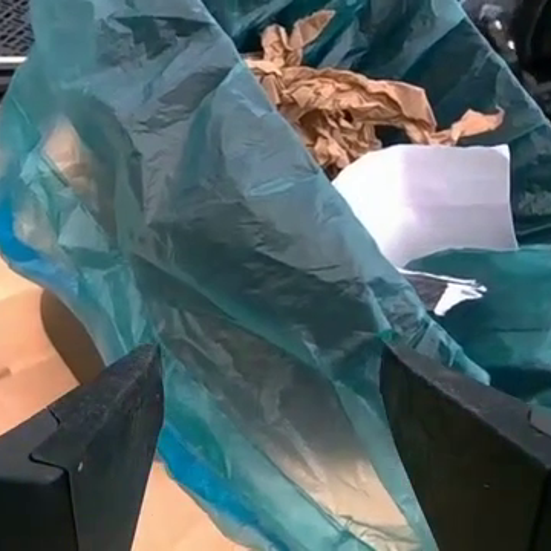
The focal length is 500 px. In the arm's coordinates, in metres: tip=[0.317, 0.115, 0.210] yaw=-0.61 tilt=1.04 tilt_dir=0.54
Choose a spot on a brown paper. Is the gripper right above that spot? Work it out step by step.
Brown paper: pixel (371, 104)
Spot straight below the gripper: (20, 496)
Offset right in the picture ~ 0.070 m
Offset up in the picture ~ 0.144 m
Picture right, in the arm's axes = (cos(yaw), sin(yaw)) = (cos(-0.61), sin(-0.61)) = (0.820, -0.573)
Picture up, in the arm's axes = (-sin(yaw), cos(yaw)) = (0.573, 0.820)
Move = offset right * picture right + offset up * picture up = 0.070 * (0.820, -0.573) + 0.144 * (0.573, 0.820) = (0.140, 0.078) m
New position = tip + move = (0.317, 0.115) + (0.140, 0.078) = (0.457, 0.193) m
Length of the move = sqrt(0.140**2 + 0.078**2) = 0.160 m
Lined up (within 0.02 m)? 0.160 >= 0.02, so no
